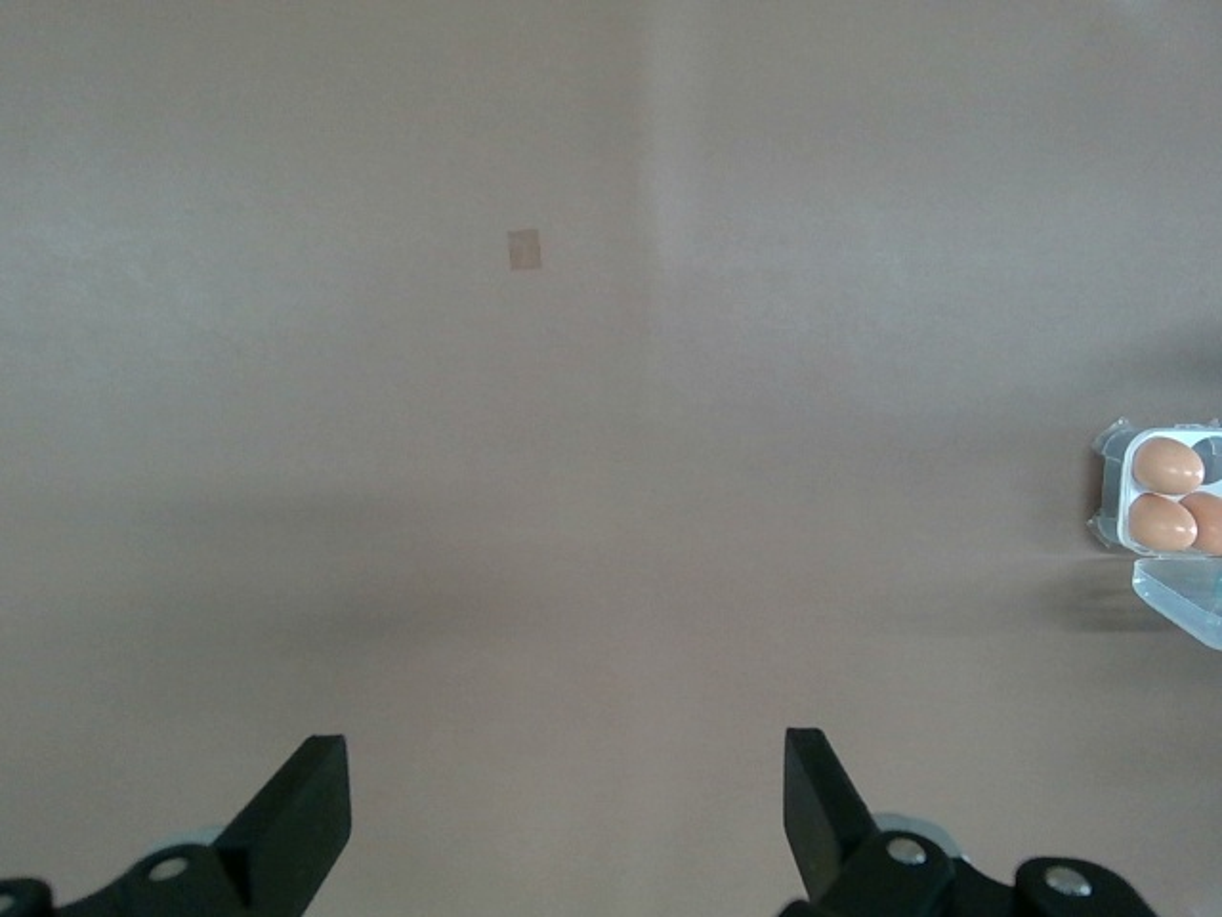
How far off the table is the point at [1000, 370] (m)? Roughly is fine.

0.00 meters.

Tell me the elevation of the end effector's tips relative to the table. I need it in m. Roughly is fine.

0.43 meters.

